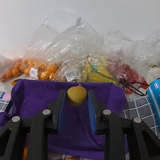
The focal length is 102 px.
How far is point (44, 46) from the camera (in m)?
0.363
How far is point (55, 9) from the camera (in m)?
0.327
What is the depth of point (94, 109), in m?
0.080
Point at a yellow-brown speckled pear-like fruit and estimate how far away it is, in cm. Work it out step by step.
Pixel: (76, 96)
Endpoints: (68, 101), (85, 89)
Apparent size = sqrt((85 - 68)**2 + (101 - 89)**2) = 21 px
Actual size ~ 2.5 cm
Distance = focal length * actual size / apparent size = 102 * 2.5 / 21 = 12.1 cm
